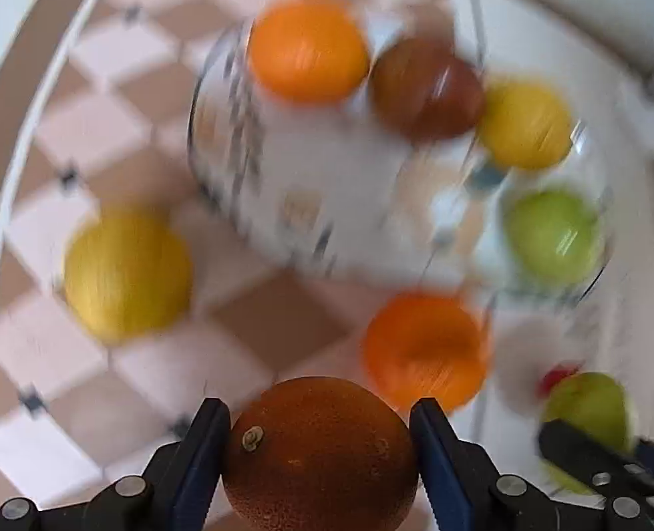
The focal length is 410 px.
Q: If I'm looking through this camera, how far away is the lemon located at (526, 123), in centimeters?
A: Approximately 19.6 centimeters.
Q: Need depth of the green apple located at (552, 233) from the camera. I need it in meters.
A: I'd say 0.201 meters.
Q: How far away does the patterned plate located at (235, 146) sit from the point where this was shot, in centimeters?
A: Depth: 19.8 centimeters.
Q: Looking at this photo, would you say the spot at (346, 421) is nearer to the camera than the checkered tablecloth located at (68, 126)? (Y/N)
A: Y
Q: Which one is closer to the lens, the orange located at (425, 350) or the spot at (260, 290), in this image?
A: Closer: the orange located at (425, 350)
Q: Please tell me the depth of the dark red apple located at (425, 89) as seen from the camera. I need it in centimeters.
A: The dark red apple located at (425, 89) sits about 18.1 centimeters away.
